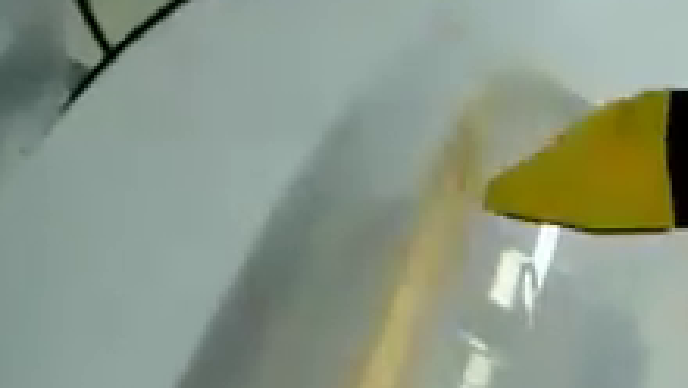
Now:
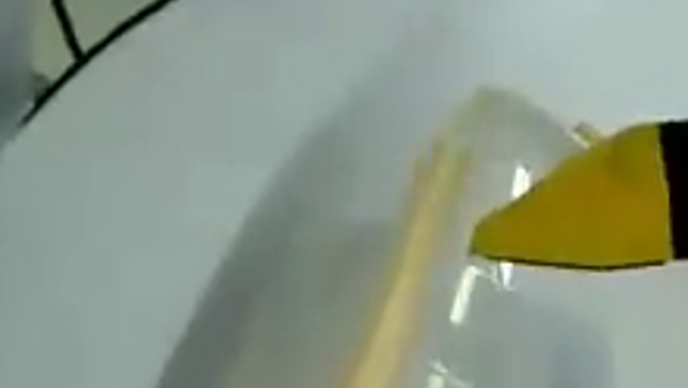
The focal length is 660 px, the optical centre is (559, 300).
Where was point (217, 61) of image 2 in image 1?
[246, 49]
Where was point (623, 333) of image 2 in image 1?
[655, 305]
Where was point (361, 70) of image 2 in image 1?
[390, 53]
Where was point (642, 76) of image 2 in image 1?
[671, 54]
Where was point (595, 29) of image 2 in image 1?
[630, 7]
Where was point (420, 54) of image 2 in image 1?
[451, 36]
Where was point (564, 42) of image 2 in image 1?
[598, 20]
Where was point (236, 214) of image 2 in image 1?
[266, 198]
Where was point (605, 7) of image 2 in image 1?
out of view
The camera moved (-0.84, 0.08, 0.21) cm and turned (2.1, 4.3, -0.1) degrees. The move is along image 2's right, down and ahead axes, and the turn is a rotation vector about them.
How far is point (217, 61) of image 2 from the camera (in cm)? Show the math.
In image 1: (246, 49)
Lens distortion: too large to triangulate
Depth: about 22.7 cm
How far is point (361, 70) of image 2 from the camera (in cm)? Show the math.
In image 1: (390, 53)
Lens distortion: too large to triangulate
Depth: about 28.2 cm
